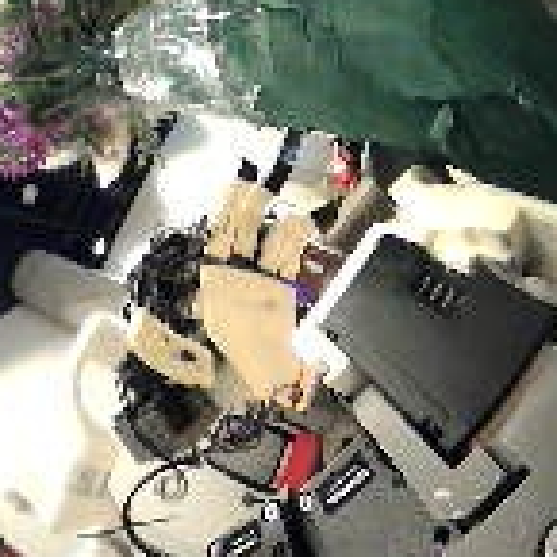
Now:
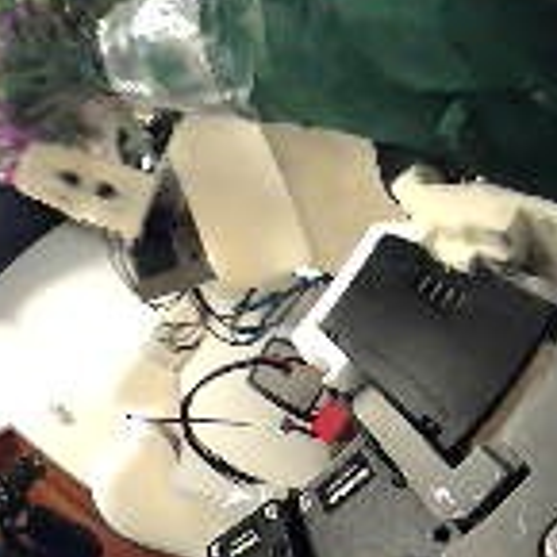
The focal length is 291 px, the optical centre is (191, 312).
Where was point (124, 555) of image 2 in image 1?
out of view
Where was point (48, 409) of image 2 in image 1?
[3, 496]
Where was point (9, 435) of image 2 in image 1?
out of view
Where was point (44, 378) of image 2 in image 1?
out of view
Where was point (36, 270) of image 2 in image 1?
out of view
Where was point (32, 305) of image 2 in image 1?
out of view
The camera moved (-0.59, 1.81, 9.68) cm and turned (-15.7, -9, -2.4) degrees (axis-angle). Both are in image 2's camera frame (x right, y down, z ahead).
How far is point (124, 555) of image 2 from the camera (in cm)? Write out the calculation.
Same point in image 1: out of view, so can't triangulate
Depth by eye ≈ 111.9 cm
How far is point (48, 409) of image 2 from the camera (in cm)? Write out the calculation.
Same point in image 1: (3, 496)
Lens distortion: too large to triangulate
Depth by eye ≈ 176.5 cm
